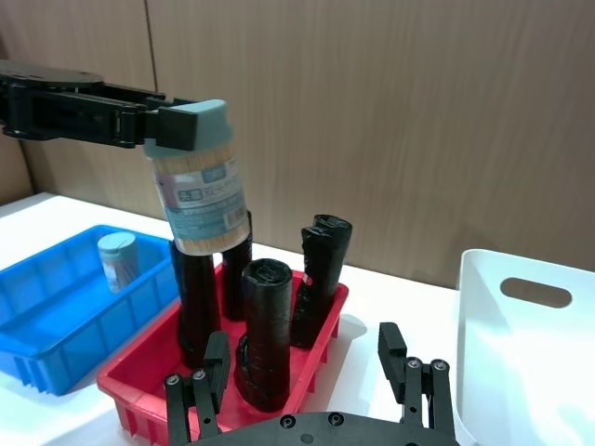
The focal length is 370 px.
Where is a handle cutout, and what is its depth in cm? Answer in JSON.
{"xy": [517, 288], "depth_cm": 55.0}
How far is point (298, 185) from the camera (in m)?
0.627
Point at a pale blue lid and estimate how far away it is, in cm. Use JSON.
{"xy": [214, 129], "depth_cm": 18.9}
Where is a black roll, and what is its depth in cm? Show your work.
Pixel: (261, 373)
Endpoints: (244, 334), (288, 335)
Size in the image = sqrt((288 - 244)**2 + (335 - 334)**2) = 44 px
Physical size ~ 4.1 cm
Distance from the camera = focal length * physical size / size in the image = 370 * 4.1 / 44 = 34.5 cm
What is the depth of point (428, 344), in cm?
47.8
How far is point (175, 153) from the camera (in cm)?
18.5
